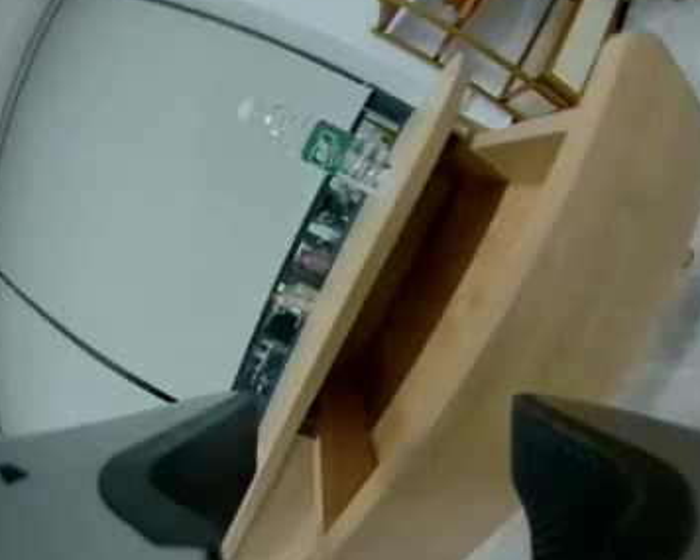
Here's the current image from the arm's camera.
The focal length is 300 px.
The distance from the camera to the point at (280, 34) comes out to 979 millimetres.
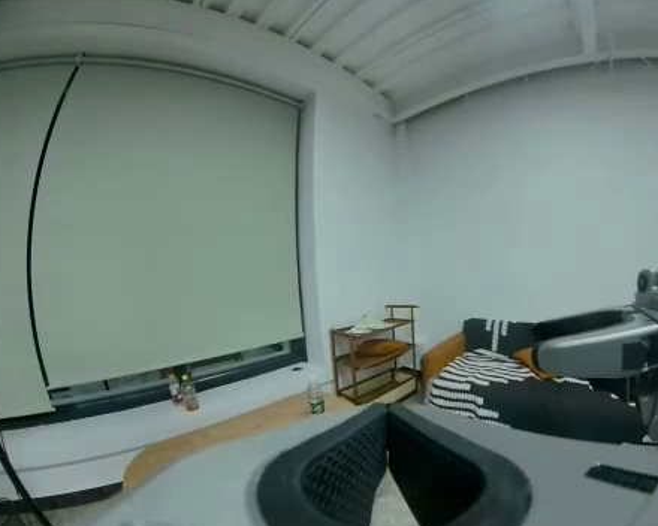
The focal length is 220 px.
The distance from the camera to the point at (560, 289) comes out to 1113 millimetres.
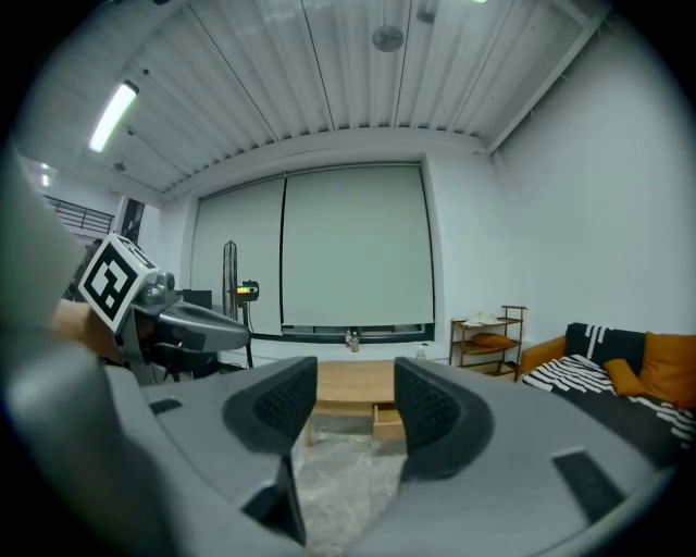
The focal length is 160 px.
The distance from the camera to the point at (367, 251) comes out to 1856 millimetres.
